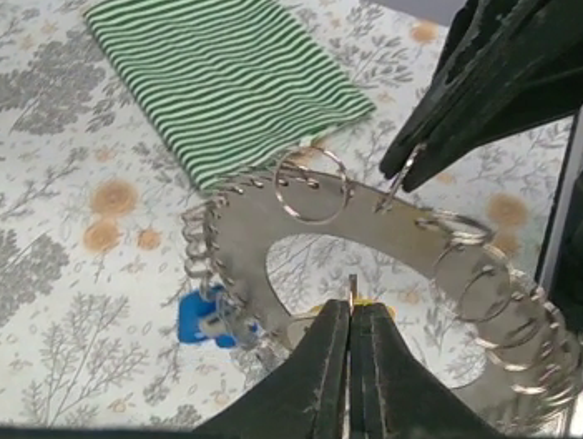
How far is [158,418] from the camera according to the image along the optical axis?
470 mm

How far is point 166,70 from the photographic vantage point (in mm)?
673

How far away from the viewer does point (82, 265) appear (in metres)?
0.545

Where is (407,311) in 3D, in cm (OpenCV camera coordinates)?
(9.6, 7.6, 52.5)

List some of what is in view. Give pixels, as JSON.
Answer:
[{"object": "keyring", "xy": [313, 185]}]

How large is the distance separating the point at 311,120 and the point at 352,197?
456mm

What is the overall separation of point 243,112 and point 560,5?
1.649 feet

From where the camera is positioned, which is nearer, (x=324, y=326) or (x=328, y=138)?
(x=324, y=326)

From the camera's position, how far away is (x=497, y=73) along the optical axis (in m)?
0.158

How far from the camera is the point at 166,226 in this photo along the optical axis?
0.568 m

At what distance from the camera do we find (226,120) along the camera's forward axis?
0.632m

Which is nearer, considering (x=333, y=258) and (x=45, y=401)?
(x=45, y=401)

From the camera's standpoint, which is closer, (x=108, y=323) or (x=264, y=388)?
(x=264, y=388)

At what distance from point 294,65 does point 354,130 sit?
0.326 ft

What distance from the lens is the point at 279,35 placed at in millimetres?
705

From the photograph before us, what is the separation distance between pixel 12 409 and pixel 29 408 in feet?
0.036

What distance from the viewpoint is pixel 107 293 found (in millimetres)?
529

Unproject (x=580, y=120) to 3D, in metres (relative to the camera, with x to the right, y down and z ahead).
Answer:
(0.308, -0.106, 0.662)
